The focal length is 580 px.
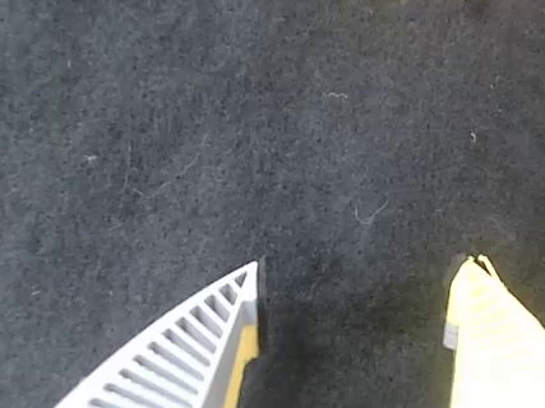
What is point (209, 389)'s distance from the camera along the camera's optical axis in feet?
0.299

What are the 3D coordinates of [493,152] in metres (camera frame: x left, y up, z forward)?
(-0.053, 0.012, 0.137)

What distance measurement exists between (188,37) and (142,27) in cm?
1.2

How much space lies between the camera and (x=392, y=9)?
0.141 meters

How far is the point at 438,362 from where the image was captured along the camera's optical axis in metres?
0.133

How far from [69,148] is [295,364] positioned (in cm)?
7.4

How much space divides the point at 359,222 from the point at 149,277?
5.1cm

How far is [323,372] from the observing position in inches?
5.27

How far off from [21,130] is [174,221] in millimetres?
43

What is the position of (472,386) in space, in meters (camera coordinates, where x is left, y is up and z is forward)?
(-0.031, -0.028, 0.090)

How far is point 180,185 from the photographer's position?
0.139 metres

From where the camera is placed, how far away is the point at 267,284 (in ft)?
0.445

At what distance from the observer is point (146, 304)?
136 mm

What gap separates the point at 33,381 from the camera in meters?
0.136

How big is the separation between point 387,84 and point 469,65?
0.020 m

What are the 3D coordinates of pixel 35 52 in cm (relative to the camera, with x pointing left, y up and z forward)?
(5.8, 3.7, 14.3)

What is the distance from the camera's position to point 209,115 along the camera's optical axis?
0.460 feet

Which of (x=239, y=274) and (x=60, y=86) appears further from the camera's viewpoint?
(x=60, y=86)

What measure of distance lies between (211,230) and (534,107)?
8.3cm
